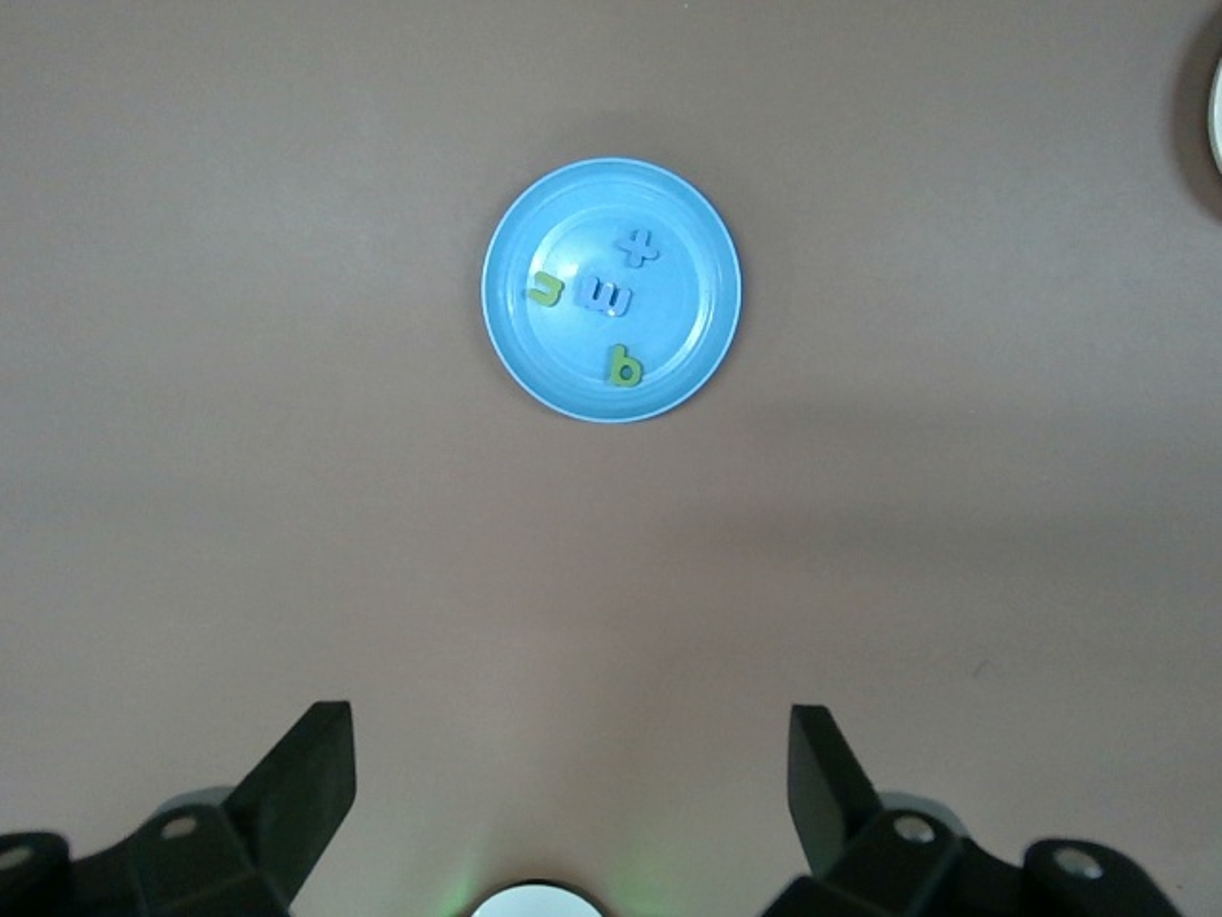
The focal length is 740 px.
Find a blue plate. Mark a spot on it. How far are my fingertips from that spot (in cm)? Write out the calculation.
Where the fingertips would meet: pixel (570, 746), depth ≈ 16.4 cm
Blue plate: pixel (613, 281), depth ≈ 58.7 cm
Ahead = object depth - fingertip depth = 58.7 - 16.4 = 42.3 cm
Right of the fingertips ≈ 0.8 cm
Down from the fingertips ≈ -20.9 cm
Straight-line distance = sqrt(ahead^2 + right^2 + down^2) = sqrt(42.3^2 + 0.8^2 + (-20.9)^2) = 47.2 cm
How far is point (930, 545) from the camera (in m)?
0.636
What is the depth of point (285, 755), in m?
0.125
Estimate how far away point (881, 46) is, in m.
0.555
